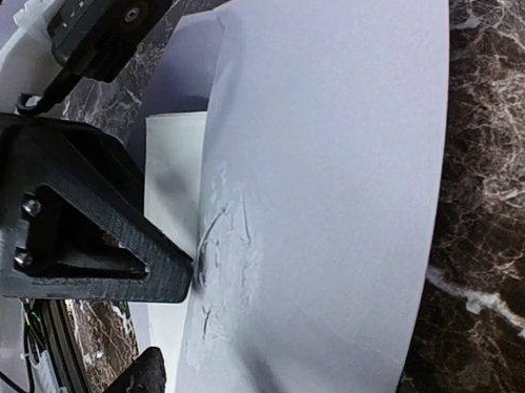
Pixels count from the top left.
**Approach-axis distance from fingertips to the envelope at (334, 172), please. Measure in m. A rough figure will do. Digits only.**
0.04

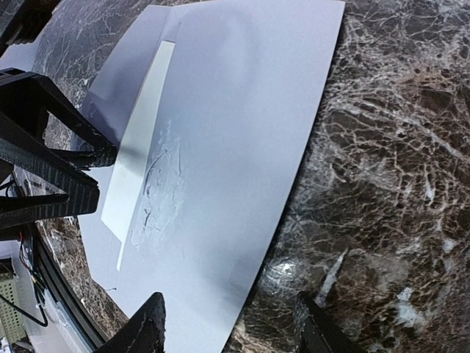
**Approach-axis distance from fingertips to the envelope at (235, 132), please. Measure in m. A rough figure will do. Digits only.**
0.05

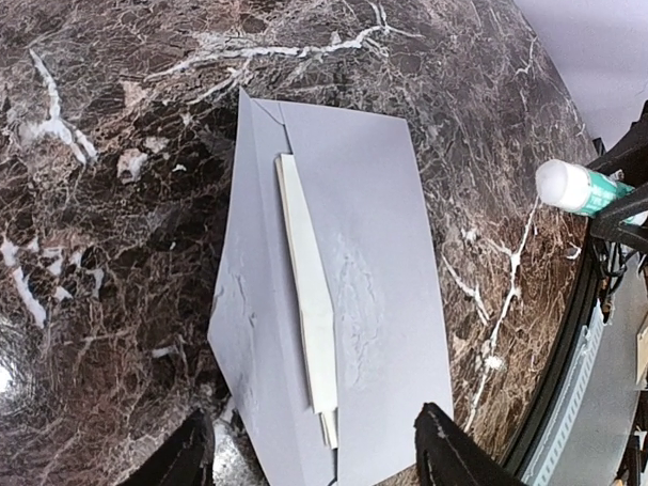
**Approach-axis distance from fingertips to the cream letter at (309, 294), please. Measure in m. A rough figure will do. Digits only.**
0.08

